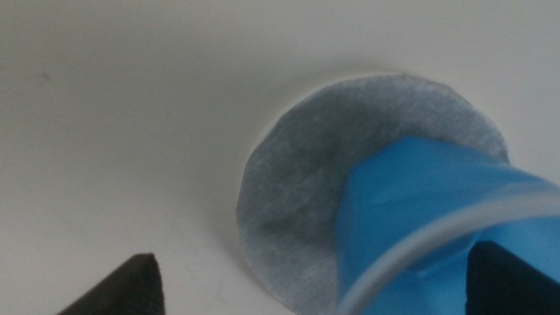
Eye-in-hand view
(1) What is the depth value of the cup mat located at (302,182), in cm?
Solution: I'd estimate 14.3 cm.
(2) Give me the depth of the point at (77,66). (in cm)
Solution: I'd estimate 14.4 cm.
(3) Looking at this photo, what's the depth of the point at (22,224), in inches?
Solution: Depth: 6.1 in.
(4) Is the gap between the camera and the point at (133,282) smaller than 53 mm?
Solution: no
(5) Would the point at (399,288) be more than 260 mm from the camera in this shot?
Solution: no
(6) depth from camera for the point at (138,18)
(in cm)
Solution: 14.1 cm, roughly.
